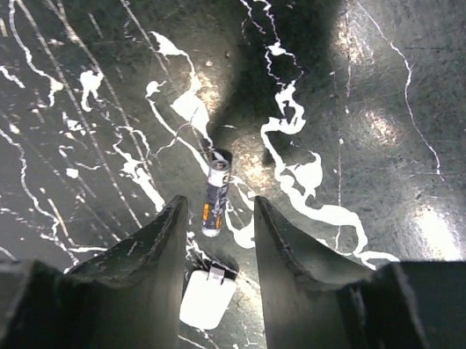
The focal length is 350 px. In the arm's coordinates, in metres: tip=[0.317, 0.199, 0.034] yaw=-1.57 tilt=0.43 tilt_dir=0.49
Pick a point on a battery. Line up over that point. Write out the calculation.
Battery: at (219, 167)
Spot straight below the gripper: (231, 182)
Error right in the image ~ -0.006 m
Error up in the image ~ 0.008 m
Image right, in the arm's axes = (cos(yaw), sin(yaw)) = (cos(-1.57), sin(-1.57)) = (0.001, -1.000)
Image up, in the arm's axes = (-sin(yaw), cos(yaw)) = (1.000, 0.001)
Move = error right * image right + error up * image up = -0.006 * (0.001, -1.000) + 0.008 * (1.000, 0.001) = (0.008, 0.006) m
Goal = tip + move = (0.317, 0.199) + (0.008, 0.006) = (0.325, 0.205) m
Length of the move = sqrt(0.008**2 + 0.006**2) = 0.010 m
Already lined up (within 0.02 m)? 0.010 < 0.02, so yes
